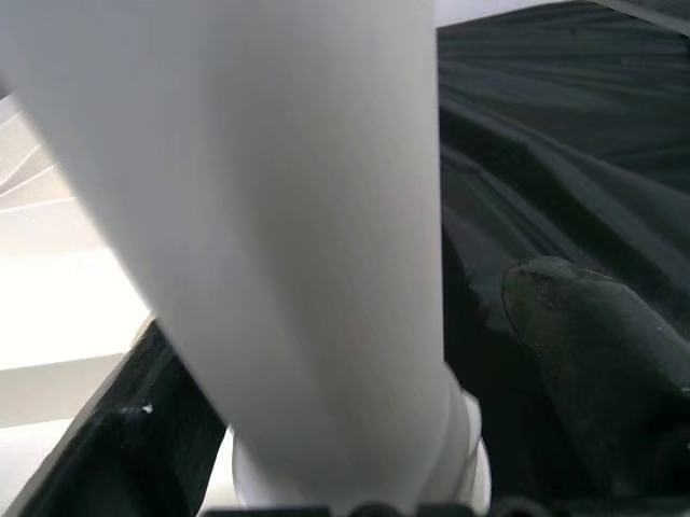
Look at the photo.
Distance of the leg seen at [270, 217] from the lens? Report lengths in millimeters.
~50mm
How much farther from the viewer is the surface at [426, 448] than the surface at [274, 74]? Report lengths in millimeters.
~21mm
How far does the leg seen at [270, 217] sit from the surface at [274, 74]? Report lengths in millimeters.
~16mm
